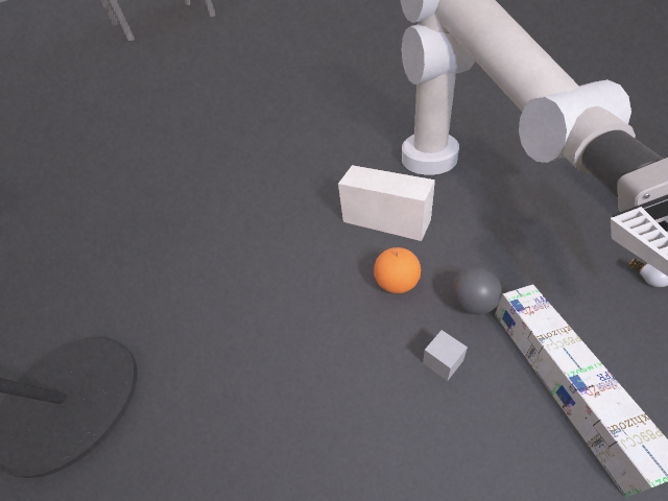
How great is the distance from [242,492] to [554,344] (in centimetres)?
34.1

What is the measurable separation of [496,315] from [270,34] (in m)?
1.354

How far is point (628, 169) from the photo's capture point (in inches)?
13.22

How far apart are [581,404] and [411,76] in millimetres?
483

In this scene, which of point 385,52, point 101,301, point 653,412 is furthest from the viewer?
point 385,52

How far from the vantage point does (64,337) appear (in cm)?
50.1

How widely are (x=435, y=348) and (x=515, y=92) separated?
1.087ft

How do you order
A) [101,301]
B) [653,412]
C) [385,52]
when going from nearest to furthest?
[653,412] → [101,301] → [385,52]

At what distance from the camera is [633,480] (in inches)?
11.64

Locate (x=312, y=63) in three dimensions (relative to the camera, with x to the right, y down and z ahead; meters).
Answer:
(-0.066, -0.576, 1.106)

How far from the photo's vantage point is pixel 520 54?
433mm

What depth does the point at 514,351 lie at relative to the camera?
411 millimetres

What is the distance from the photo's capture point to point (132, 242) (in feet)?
2.045

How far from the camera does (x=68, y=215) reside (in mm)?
703

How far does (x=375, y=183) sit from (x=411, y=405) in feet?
0.989

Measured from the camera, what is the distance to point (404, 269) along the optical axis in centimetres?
44.6

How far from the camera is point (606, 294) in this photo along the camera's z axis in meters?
0.445

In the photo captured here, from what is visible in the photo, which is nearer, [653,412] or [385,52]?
[653,412]

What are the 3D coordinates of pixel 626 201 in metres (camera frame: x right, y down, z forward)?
(0.272, -0.045, 0.334)

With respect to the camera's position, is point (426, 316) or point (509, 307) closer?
point (509, 307)

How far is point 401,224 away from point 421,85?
0.226m

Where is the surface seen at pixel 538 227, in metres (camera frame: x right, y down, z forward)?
(0.304, -0.035, 0.535)
